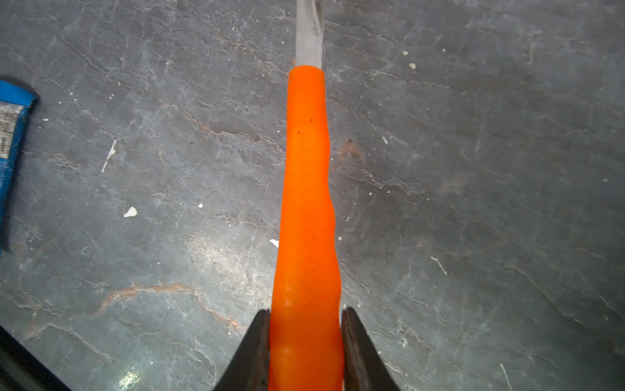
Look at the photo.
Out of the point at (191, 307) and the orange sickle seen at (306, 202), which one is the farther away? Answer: point at (191, 307)
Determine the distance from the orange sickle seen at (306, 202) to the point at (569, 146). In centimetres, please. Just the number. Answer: 19.5
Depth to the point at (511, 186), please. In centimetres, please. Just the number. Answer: 15.9
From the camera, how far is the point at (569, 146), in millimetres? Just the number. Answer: 158
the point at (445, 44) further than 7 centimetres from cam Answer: yep
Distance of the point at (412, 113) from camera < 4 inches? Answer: nope
